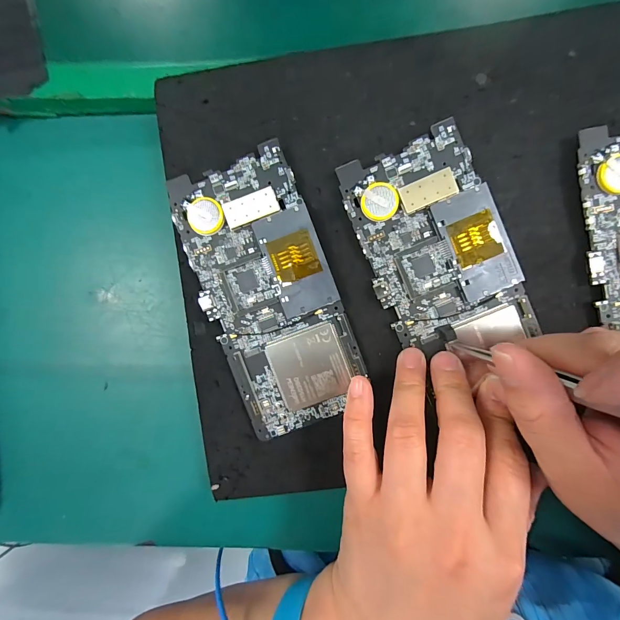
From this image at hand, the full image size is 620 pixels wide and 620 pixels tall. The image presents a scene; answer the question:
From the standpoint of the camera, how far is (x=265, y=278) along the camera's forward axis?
18.7 centimetres

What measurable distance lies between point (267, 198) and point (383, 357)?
0.111m

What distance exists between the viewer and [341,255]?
192mm

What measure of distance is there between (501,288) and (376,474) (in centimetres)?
11.8

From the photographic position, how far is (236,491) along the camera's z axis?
0.196 m

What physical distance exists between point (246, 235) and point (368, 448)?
128mm

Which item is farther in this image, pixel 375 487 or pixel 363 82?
pixel 363 82

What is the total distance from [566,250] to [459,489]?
0.472ft

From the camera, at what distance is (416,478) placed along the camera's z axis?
14.5cm

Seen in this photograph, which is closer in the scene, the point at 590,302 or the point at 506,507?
the point at 506,507

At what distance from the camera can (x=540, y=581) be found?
16.8cm

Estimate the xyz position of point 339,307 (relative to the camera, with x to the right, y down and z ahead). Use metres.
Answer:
(0.017, -0.002, 0.188)

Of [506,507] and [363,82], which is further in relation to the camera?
[363,82]

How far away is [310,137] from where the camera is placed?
189 mm

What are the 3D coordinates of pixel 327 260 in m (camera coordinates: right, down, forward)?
(0.010, -0.028, 0.189)

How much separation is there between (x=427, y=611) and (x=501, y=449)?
0.073 m

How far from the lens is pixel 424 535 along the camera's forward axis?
0.445 ft

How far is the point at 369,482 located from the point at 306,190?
0.157m

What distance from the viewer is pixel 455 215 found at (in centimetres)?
17.7

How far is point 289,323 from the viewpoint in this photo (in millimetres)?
188

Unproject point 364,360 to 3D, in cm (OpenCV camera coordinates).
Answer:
(3.2, 2.9, 19.2)
